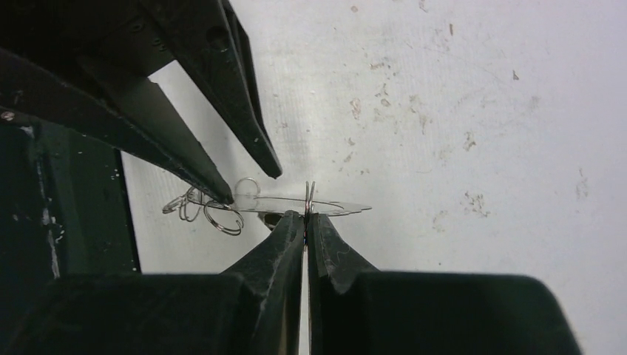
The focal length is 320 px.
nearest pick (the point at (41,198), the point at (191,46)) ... point at (191,46)
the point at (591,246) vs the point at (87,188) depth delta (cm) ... 10.0
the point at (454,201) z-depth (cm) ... 35.0
